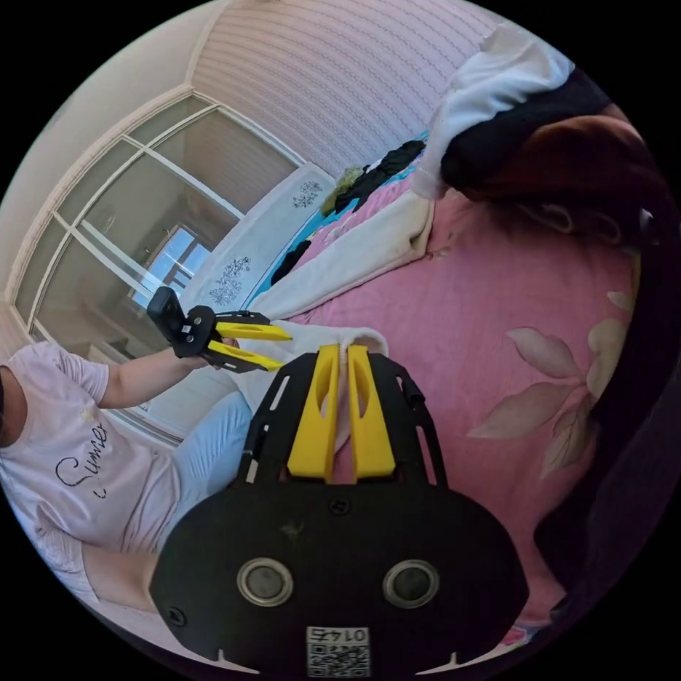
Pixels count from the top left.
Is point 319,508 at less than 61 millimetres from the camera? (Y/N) Y
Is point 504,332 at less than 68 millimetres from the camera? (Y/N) N
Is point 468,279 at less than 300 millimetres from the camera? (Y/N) Y
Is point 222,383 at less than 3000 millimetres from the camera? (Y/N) Y
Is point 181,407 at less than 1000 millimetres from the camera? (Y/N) N
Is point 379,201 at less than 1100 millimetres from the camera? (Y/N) Y
